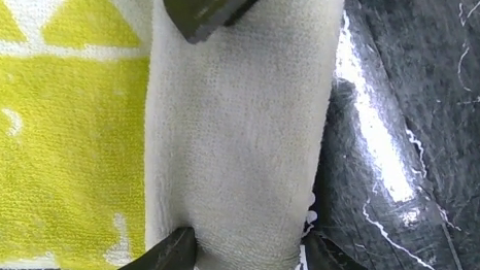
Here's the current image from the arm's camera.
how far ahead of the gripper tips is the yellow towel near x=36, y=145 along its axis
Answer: 0.017 m.
